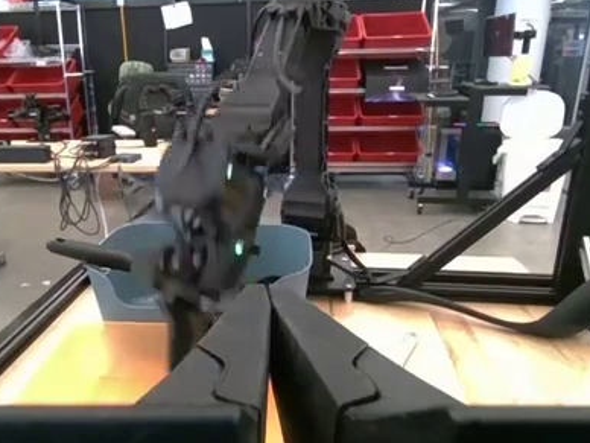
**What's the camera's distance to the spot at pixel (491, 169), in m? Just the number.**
3.72

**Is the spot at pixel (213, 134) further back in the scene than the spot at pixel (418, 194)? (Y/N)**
N

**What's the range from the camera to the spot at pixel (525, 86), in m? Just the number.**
3.55

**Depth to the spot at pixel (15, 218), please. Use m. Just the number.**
3.51

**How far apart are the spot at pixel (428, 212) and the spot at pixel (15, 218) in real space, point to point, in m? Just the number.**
3.08

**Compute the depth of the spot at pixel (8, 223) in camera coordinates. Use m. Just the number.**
3.40

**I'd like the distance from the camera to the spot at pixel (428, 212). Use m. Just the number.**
3.69

